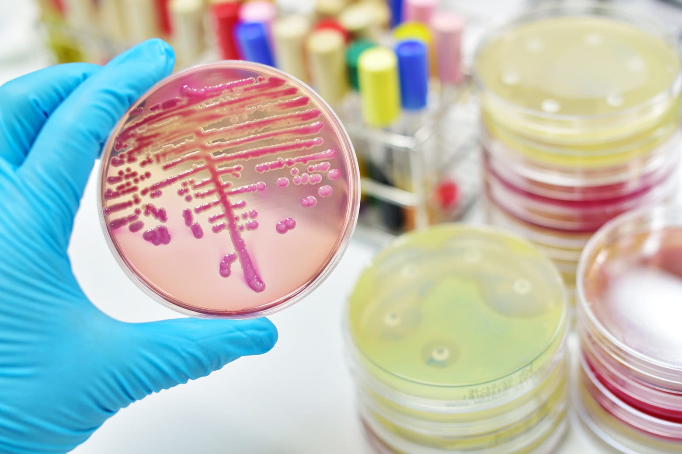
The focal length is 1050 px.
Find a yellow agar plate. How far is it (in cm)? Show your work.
Location: (457, 312)
Endpoints: (348, 322), (563, 304)
Span in the image = √((563 − 348)² + (322 − 304)²) = 216 px
Physical span ≈ 8.8 cm
Distance from the camera = focal length × physical span / span in the image = 1050 × 8.8 / 216 = 42.8 cm
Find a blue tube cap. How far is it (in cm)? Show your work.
Location: (412, 74)
Endpoints: (410, 40), (415, 110)
Span in the image = √((415 − 410)² + (110 − 40)²) = 70 px
Physical span ≈ 3.2 cm
Distance from the camera = focal length × physical span / span in the image = 1050 × 3.2 / 70 = 48.0 cm
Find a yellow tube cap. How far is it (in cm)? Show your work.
Location: (379, 87)
Endpoints: (376, 47), (381, 127)
Span in the image = √((381 − 376)² + (127 − 47)²) = 80 px
Physical span ≈ 3.6 cm
Distance from the camera = focal length × physical span / span in the image = 1050 × 3.6 / 80 = 47.2 cm
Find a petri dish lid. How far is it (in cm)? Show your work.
Location: (230, 190)
Endpoints: (105, 235), (350, 144)
Span in the image = √((350 − 105)² + (235 − 144)²) = 261 px
Physical span ≈ 9.6 cm
Distance from the camera = focal length × physical span / span in the image = 1050 × 9.6 / 261 = 38.6 cm
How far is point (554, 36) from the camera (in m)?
0.484
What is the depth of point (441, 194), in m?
0.525
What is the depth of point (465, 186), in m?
0.547
